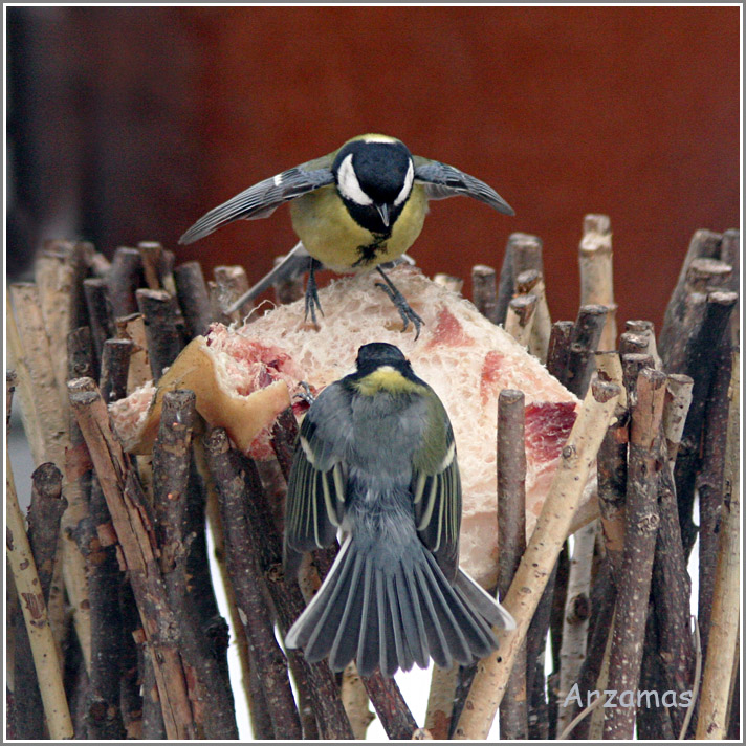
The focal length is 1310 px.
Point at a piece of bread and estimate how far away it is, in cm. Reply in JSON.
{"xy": [435, 357], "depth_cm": 54.8}
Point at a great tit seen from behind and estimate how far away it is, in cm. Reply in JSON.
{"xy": [385, 525], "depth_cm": 48.1}
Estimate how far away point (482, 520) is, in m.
0.52
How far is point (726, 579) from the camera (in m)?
0.55
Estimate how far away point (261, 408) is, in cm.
50.8
